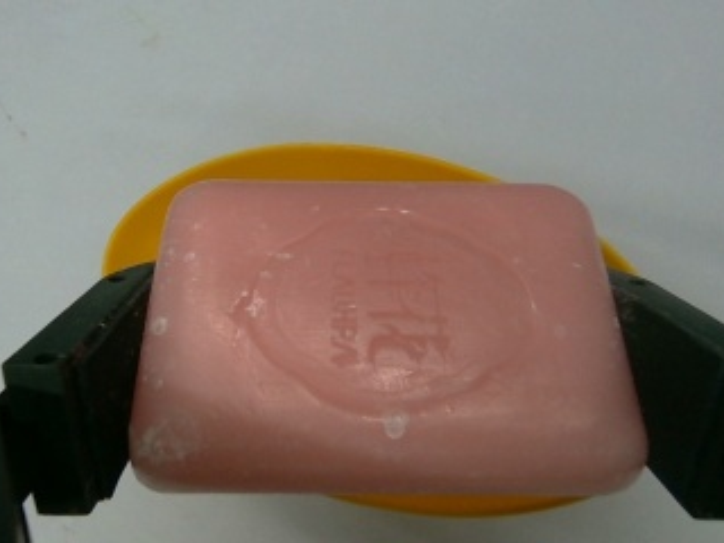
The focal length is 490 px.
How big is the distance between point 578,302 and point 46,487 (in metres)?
0.082

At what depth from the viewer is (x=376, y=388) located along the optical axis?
0.070 meters

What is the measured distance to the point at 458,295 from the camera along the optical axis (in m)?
0.077

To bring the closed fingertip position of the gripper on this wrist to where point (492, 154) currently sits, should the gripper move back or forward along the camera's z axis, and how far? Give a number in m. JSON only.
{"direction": "forward", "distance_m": 0.068}

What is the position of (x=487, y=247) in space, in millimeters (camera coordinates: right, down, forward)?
(20, -4, 82)

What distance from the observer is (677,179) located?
0.170m

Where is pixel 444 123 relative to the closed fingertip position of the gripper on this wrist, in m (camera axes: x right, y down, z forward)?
(0.030, -0.062, 0.074)

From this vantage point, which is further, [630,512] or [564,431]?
[630,512]

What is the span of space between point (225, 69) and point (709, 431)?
20.6 cm

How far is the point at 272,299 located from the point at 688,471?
0.209ft

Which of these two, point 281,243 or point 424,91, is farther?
point 424,91

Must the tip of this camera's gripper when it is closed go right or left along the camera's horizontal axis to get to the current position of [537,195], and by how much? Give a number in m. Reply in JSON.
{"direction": "right", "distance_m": 0.030}

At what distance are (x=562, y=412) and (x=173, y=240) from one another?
0.065 m

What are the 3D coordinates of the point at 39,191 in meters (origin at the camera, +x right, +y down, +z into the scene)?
(-0.136, -0.034, 0.197)

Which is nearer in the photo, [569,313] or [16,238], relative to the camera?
[569,313]

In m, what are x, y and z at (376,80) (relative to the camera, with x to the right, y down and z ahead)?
(0.005, -0.077, 0.198)

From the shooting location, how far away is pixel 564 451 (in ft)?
0.228

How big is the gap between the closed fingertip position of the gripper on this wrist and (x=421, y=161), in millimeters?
36

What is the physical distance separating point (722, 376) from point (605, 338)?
15 millimetres

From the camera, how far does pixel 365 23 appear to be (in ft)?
0.683

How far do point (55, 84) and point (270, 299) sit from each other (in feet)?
0.695

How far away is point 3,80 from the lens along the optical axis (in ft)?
0.727

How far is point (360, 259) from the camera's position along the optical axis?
0.079m

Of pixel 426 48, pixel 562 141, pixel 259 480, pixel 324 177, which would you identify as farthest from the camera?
pixel 426 48

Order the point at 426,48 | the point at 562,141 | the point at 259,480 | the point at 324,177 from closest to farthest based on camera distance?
the point at 259,480 < the point at 324,177 < the point at 562,141 < the point at 426,48

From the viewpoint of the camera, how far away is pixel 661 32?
7.50 inches

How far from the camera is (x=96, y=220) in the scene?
7.42 inches
